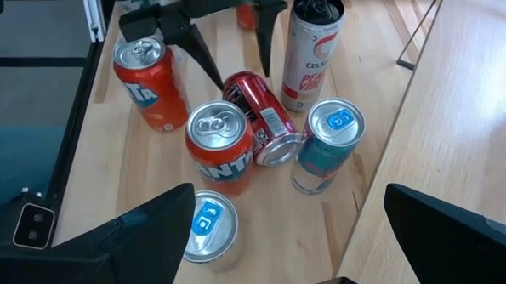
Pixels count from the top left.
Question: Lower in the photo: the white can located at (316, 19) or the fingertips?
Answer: the fingertips

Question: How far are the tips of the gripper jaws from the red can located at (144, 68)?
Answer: roughly 244 millimetres

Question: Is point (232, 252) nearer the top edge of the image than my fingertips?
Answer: no

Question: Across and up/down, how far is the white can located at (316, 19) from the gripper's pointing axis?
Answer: 35 millimetres to the right, 81 millimetres up

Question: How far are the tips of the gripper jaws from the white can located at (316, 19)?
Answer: roughly 227 millimetres

